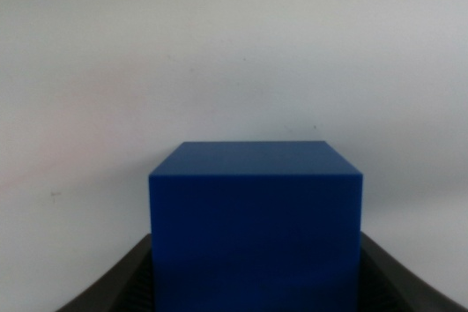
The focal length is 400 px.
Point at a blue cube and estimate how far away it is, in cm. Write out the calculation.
Position in the image: (256, 200)
Opposite edges: (152, 227), (360, 227)
Span in pixels = 360 - 152 = 208 px
Real span ~ 5.0 cm
Depth = focal length * real span / span in pixels = 400 * 5.0 / 208 = 9.6 cm
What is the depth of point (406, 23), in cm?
13.5
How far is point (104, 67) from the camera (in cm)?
14.0
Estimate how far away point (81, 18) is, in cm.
13.7
